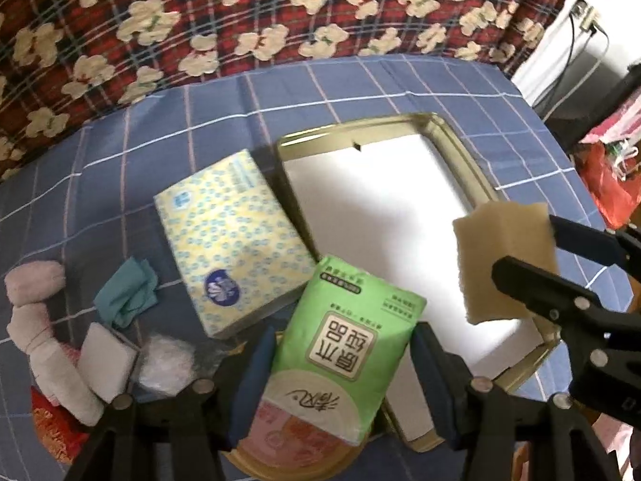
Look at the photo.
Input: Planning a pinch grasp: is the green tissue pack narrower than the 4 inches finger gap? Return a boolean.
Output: True
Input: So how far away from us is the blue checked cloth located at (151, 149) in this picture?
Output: 10.7 inches
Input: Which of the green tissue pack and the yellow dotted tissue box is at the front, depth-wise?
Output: The green tissue pack
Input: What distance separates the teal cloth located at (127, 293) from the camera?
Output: 8.0 inches
